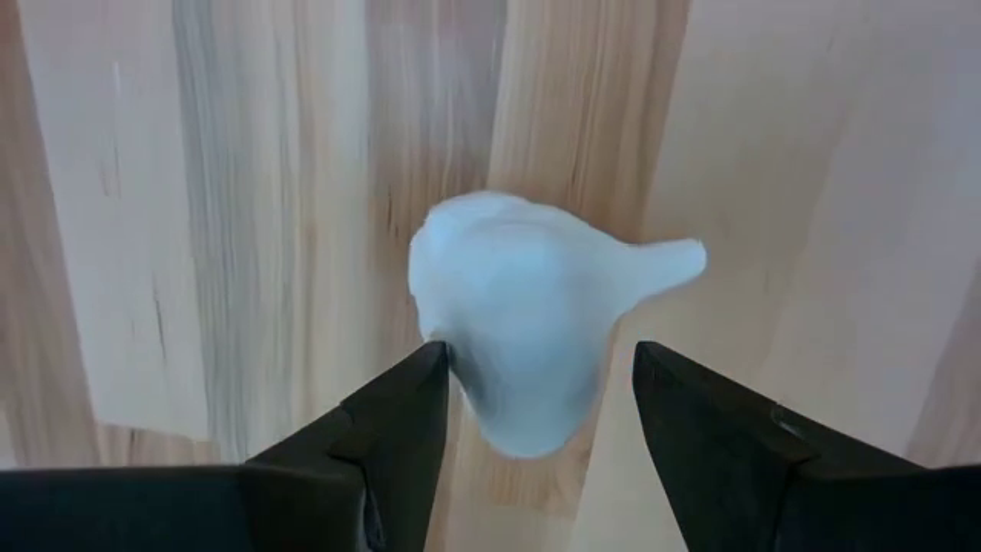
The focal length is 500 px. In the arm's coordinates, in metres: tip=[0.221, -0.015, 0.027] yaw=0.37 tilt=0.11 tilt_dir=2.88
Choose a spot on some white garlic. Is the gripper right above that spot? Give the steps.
White garlic: at (528, 338)
Where the gripper would land: (541, 366)
Error right in the picture: about -0.003 m
Error up in the picture: about 0.006 m
Picture right, in the arm's axes = (cos(yaw), sin(yaw)) = (cos(0.37), sin(0.37)) = (0.932, 0.362)
Picture up, in the arm's axes = (-sin(yaw), cos(yaw)) = (-0.362, 0.932)
Move = error right * picture right + error up * picture up = -0.003 * (0.932, 0.362) + 0.006 * (-0.362, 0.932) = (-0.005, 0.005) m
New position = tip + move = (0.221, -0.015) + (-0.005, 0.005) = (0.216, -0.010) m
Length of the move = sqrt((-0.005)^2 + 0.005^2) = 0.007 m
Lined up (within 0.02 m)? 0.007 < 0.02, so yes
